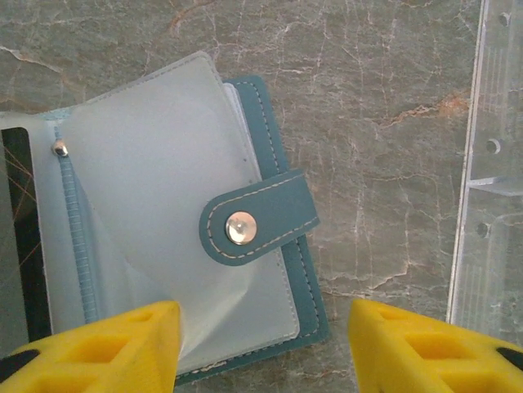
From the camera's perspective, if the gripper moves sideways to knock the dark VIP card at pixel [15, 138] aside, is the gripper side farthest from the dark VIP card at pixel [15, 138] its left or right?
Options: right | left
right
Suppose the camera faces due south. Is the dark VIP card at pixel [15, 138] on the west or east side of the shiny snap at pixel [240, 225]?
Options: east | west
east
